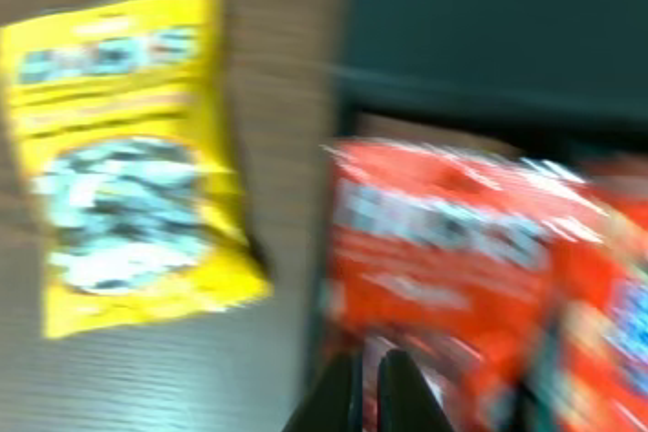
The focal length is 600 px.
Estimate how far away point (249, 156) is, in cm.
31.7
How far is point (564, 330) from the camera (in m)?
0.25
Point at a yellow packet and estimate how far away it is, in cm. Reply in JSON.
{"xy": [103, 70], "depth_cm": 29.6}
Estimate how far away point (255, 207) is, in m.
0.32
